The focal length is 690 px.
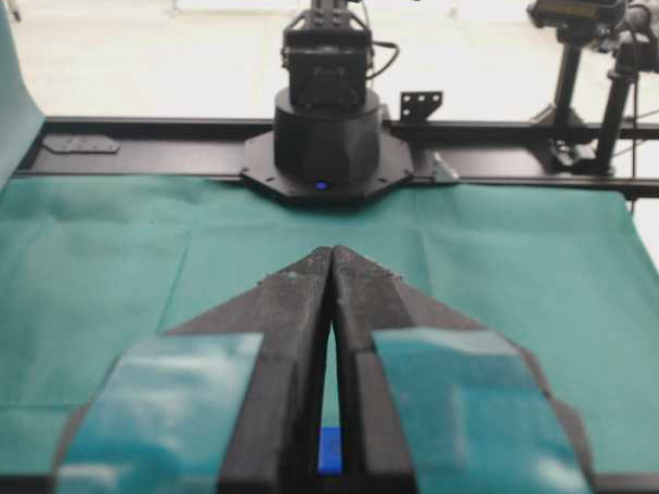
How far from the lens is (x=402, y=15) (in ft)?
11.579

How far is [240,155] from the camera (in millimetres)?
875

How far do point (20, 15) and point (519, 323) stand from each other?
3.839 meters

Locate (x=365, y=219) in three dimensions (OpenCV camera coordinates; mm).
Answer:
(39, -30, 740)

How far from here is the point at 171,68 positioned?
2.805 metres

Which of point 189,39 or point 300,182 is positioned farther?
point 189,39

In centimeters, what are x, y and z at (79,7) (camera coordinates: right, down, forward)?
(-131.0, -126.0, 357.1)

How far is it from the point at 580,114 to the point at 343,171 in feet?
1.269

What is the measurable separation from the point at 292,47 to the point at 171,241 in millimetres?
242

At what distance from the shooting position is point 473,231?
0.727 metres

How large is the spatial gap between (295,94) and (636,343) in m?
0.681

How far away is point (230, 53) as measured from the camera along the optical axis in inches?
117.59

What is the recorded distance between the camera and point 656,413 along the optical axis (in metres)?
0.090

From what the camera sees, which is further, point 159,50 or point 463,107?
point 159,50

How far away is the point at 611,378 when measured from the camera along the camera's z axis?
9.9cm

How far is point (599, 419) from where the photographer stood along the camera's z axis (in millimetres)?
487

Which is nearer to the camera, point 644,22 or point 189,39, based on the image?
point 644,22
